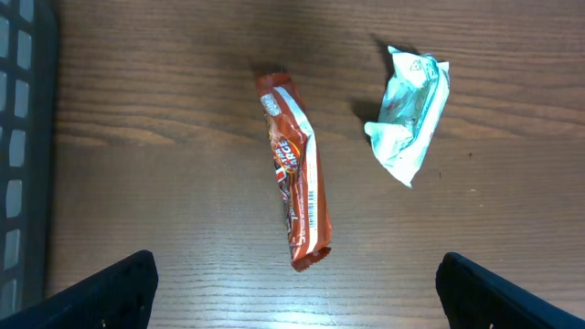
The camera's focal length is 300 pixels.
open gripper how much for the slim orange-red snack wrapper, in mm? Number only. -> 41
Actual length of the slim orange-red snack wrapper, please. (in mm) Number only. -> 167
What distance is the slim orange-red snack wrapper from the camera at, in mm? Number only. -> 258
